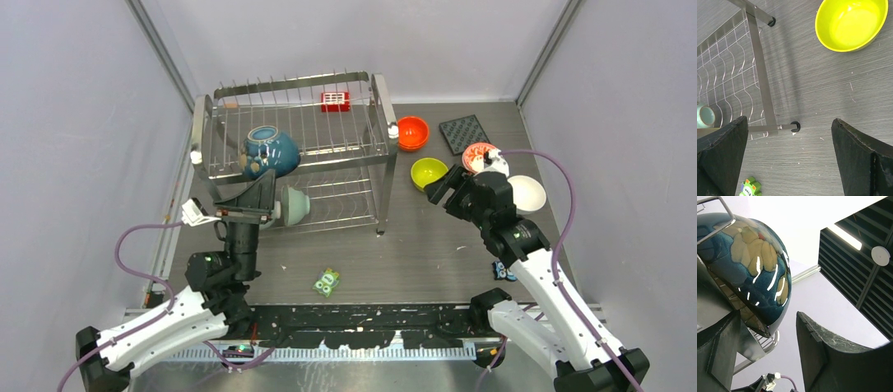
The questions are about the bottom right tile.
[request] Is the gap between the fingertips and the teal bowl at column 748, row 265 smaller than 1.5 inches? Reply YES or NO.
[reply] NO
